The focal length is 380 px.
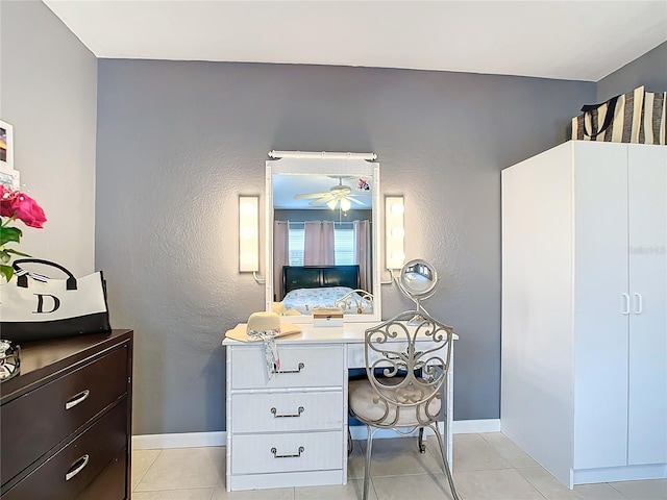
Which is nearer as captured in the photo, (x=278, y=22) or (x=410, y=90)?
(x=278, y=22)

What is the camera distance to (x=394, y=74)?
102 inches

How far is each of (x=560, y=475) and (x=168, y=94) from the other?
10.6 feet

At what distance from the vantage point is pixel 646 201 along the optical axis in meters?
2.05

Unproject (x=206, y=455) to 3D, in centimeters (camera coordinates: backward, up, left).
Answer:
(-234, -127, 78)

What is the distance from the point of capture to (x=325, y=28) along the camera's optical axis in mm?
2135

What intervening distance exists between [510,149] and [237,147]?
189 centimetres

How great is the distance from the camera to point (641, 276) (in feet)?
6.69

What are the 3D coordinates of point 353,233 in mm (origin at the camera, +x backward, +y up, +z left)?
(-2553, 109, -137)

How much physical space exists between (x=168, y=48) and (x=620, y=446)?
343cm

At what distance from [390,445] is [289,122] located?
7.28 ft

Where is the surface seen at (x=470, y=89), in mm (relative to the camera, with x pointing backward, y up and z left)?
(-2650, 1123, -956)

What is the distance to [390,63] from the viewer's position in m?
2.51

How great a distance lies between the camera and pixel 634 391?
2.03 meters

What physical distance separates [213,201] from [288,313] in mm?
877

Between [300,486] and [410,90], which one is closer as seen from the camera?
[300,486]

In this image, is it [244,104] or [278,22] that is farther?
[244,104]

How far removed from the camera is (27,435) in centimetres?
113

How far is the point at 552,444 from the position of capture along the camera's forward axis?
83.7 inches

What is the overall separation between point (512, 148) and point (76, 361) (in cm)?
278

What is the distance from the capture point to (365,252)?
2.55 metres
